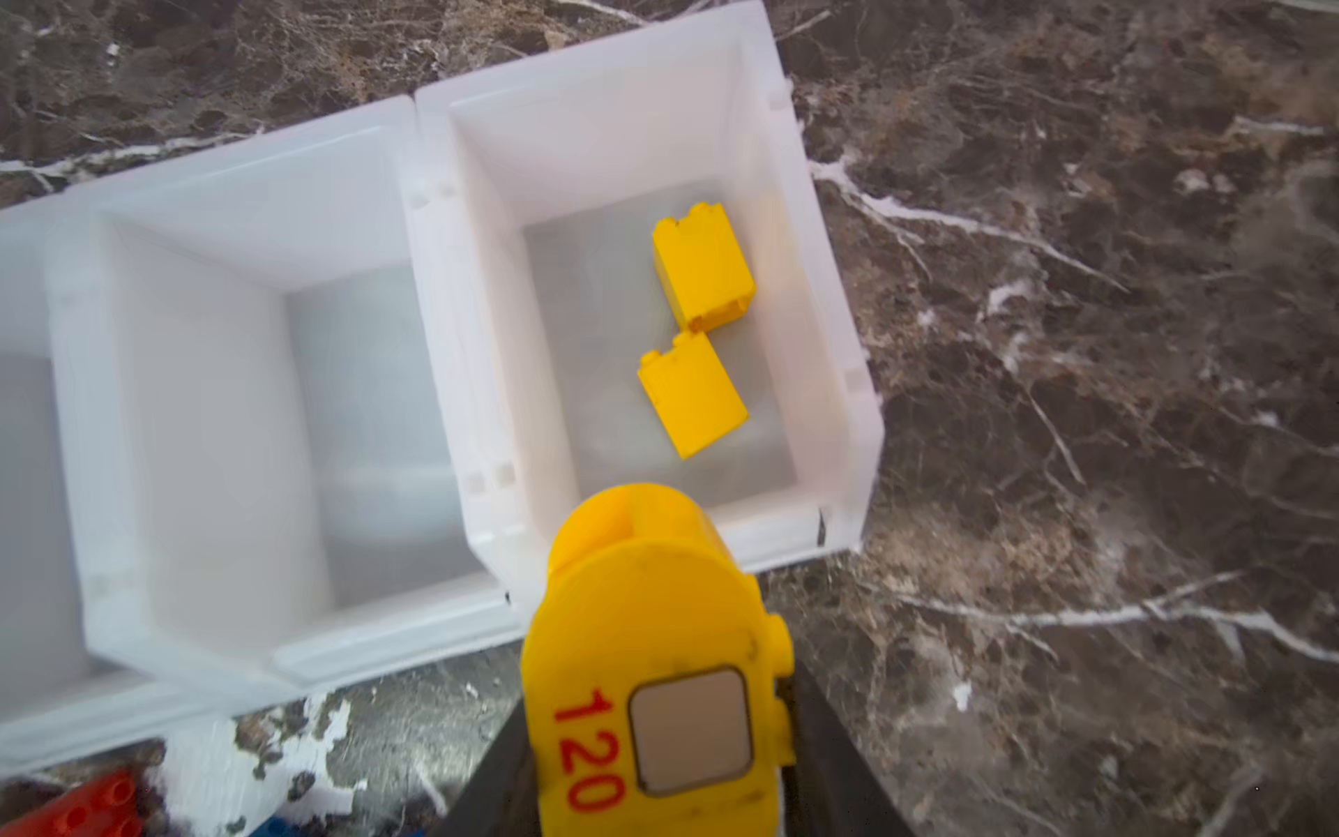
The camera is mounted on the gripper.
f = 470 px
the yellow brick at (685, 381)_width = 3 cm.
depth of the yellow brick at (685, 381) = 20 cm.
